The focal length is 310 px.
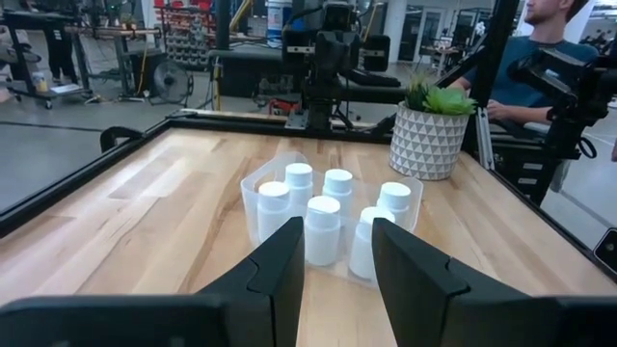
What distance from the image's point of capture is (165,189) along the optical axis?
512mm

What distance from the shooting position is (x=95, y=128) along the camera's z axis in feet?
11.957

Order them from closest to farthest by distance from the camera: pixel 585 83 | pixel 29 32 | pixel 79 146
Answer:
pixel 585 83 → pixel 79 146 → pixel 29 32

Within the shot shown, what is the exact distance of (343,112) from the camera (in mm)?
858

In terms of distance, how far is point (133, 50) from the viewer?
13.953 feet

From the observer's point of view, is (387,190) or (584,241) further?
(584,241)

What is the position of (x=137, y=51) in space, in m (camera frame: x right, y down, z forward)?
(-2.357, -1.708, 4.205)

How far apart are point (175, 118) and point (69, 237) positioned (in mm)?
502

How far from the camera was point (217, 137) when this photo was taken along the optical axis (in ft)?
2.491

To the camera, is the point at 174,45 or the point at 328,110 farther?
the point at 174,45

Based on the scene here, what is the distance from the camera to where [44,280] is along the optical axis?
1.062 feet

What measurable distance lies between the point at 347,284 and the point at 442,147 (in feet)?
1.170

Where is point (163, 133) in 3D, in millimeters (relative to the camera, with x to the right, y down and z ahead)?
(-362, -108, 763)

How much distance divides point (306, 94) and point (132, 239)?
49.4cm

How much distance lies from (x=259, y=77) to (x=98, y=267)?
1.057 meters

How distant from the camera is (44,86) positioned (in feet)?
13.560

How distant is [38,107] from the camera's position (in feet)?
13.943

